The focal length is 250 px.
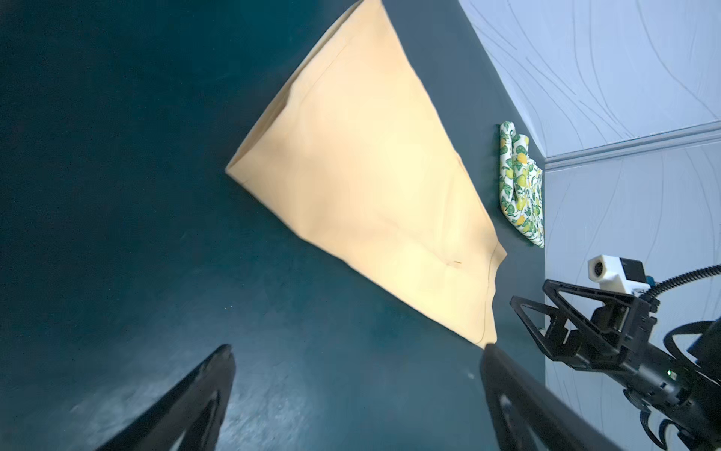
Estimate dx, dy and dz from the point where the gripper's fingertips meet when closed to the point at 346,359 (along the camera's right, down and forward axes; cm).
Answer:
(-0.8, 6.4, 12.5)

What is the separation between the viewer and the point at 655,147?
0.605 m

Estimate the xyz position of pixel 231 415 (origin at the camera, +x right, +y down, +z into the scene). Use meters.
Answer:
(-0.080, 0.117, 0.160)

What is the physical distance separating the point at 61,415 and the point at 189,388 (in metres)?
0.106

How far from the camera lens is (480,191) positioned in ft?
1.357

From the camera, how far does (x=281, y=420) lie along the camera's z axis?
18.0 centimetres

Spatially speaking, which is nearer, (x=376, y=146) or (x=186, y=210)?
(x=186, y=210)

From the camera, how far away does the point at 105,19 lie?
0.136 meters

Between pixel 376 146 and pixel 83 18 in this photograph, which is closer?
pixel 83 18

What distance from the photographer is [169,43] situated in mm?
154

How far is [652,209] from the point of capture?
0.578 meters

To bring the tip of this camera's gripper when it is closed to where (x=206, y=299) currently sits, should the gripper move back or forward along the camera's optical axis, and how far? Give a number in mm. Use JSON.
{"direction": "forward", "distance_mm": 62}

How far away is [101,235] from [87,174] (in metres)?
0.030

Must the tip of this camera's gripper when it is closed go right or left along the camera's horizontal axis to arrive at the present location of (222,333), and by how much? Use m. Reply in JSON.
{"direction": "left", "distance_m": 0.084}

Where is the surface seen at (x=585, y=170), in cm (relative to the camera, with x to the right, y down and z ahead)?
(63.1, -12.4, 69.4)

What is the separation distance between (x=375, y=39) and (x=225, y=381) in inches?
11.85

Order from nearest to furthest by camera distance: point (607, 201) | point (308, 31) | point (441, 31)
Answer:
1. point (308, 31)
2. point (441, 31)
3. point (607, 201)

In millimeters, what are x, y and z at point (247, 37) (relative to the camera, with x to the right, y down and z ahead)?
(-80, -123, 184)

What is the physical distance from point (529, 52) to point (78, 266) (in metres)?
0.699

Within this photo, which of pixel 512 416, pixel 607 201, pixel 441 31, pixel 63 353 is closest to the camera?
pixel 512 416

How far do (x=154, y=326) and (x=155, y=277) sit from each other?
0.98 inches

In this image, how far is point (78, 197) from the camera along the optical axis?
0.408ft

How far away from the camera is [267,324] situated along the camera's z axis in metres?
0.179

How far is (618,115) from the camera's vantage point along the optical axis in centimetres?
58.0

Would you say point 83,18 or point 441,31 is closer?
point 83,18

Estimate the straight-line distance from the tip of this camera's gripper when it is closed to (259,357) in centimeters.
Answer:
11.0

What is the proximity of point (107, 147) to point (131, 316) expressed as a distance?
85 millimetres
